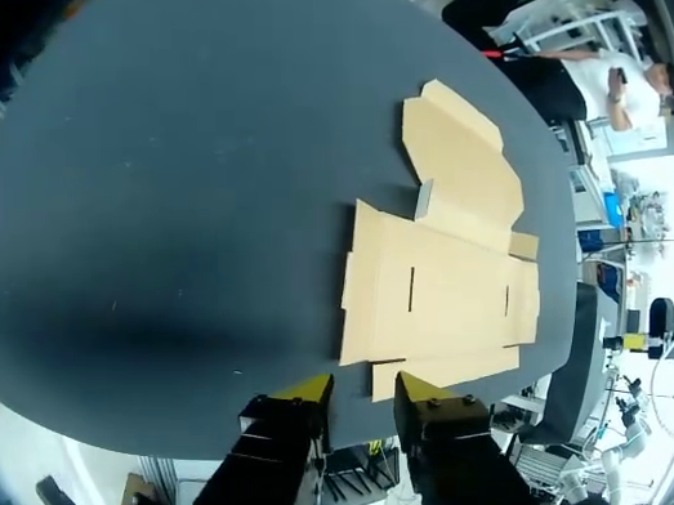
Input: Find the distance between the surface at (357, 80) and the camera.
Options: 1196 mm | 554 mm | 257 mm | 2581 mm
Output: 257 mm
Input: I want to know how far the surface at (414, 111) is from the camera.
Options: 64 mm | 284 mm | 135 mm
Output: 284 mm
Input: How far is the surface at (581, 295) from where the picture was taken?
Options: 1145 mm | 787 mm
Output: 787 mm
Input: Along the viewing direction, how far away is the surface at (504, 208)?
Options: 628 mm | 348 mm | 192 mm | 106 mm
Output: 348 mm
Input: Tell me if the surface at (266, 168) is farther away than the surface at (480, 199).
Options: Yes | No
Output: No
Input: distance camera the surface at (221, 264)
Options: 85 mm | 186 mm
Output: 186 mm
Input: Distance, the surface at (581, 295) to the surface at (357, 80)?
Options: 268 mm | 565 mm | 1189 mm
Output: 1189 mm
